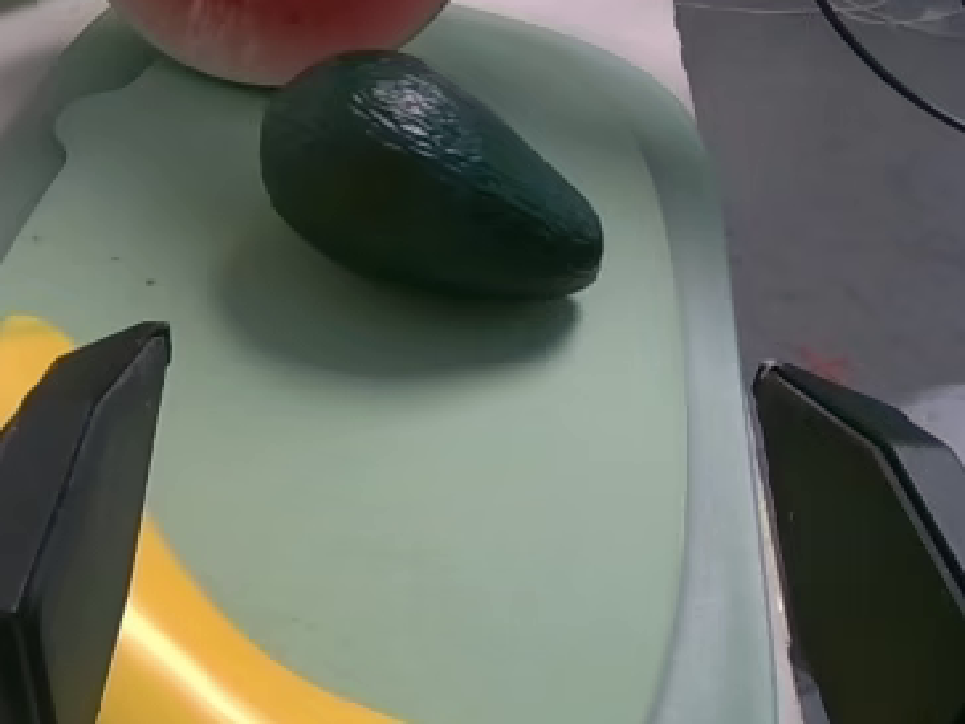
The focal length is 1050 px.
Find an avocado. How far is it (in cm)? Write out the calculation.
Pixel: (396, 173)
Edges: (277, 93), (573, 290)
Size in the image = sqrt((573 - 277)^2 + (290 - 93)^2) = 356 px
Real size: about 8.1 cm
Depth = focal length * real size / size in the image = 1050 * 8.1 / 356 = 23.9 cm
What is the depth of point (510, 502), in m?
0.215
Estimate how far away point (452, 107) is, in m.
0.229
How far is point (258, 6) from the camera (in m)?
0.287
